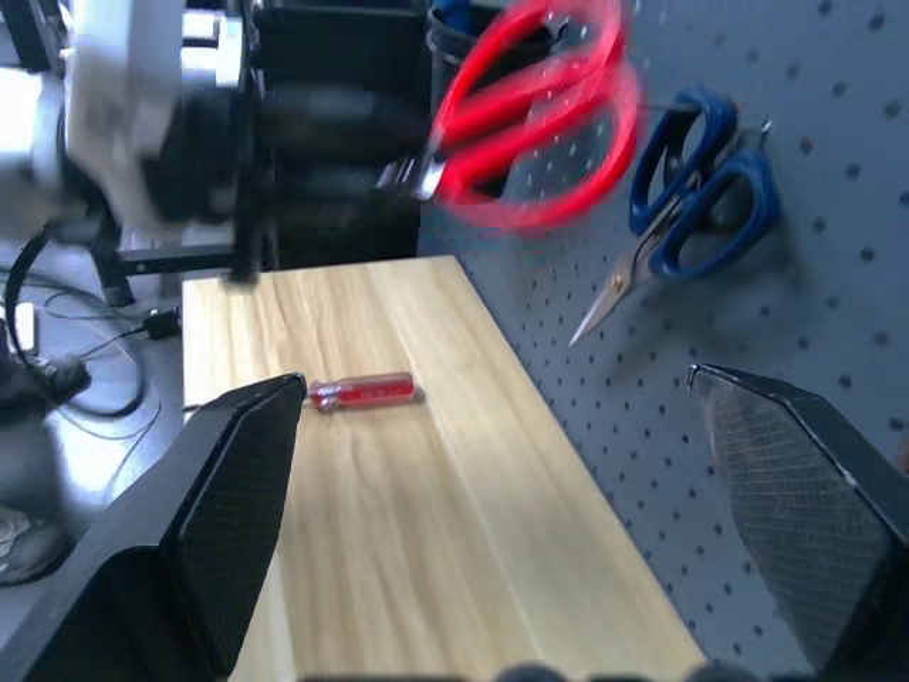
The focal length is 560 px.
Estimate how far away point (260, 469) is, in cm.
8.2
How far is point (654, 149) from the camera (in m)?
0.273
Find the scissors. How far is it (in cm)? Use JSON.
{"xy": [588, 78], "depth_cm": 18.5}
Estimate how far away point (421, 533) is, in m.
0.377
